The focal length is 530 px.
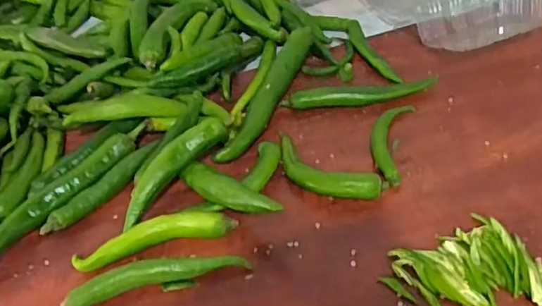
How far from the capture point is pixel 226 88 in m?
0.539

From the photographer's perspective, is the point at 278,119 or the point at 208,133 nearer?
the point at 208,133

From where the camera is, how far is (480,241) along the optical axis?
1.304 feet

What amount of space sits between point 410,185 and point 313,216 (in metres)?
0.088

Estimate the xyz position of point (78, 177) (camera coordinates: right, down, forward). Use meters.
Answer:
(-0.173, 0.022, 0.472)

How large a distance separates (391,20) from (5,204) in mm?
453

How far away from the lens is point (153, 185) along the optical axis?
1.481 ft

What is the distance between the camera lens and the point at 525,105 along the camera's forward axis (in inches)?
19.45

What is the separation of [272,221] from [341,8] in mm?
327

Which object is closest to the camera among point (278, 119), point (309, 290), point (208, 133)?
point (309, 290)

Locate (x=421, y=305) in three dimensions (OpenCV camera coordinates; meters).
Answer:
(0.108, 0.109, 0.378)

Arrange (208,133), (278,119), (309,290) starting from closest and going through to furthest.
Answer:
(309,290) < (208,133) < (278,119)

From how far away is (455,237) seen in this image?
40.5cm

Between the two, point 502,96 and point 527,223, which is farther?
point 502,96

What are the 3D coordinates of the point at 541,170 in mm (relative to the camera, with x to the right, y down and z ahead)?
(228, 14, 442)

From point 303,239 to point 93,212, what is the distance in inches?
7.45

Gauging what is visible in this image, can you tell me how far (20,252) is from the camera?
450 millimetres

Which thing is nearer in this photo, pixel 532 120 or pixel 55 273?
pixel 55 273

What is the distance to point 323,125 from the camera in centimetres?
51.3

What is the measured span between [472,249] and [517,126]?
0.147m

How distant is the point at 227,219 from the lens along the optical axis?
0.432 m

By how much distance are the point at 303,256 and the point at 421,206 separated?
108mm

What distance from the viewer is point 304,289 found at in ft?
1.311
